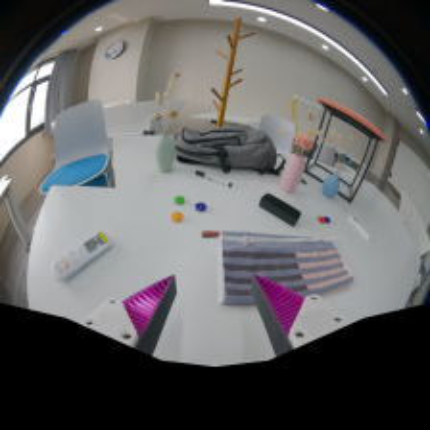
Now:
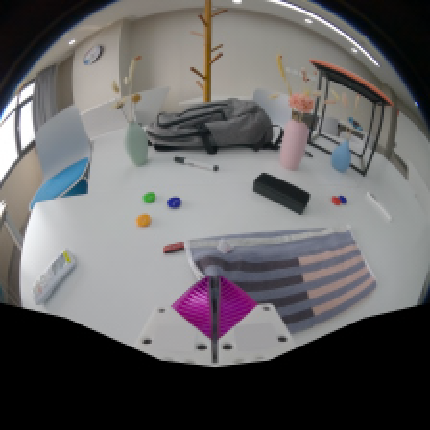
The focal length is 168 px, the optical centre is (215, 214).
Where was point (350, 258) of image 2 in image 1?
[331, 258]
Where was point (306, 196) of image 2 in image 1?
[297, 214]
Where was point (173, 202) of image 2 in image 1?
[200, 206]
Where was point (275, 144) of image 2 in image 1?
[277, 171]
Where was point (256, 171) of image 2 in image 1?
[262, 191]
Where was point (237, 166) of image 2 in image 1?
[246, 185]
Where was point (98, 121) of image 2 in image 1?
[114, 121]
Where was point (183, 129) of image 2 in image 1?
[205, 148]
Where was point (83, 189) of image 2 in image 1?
[103, 182]
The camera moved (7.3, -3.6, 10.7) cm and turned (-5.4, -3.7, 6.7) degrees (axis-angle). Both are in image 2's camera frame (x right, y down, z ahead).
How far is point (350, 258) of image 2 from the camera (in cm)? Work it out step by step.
Same point in image 1: (331, 258)
Lens distortion: too large to triangulate
Estimated depth ≈ 23.7 cm
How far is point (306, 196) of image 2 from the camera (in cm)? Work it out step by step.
Same point in image 1: (297, 214)
Lens distortion: too large to triangulate
Estimated depth ≈ 33.0 cm
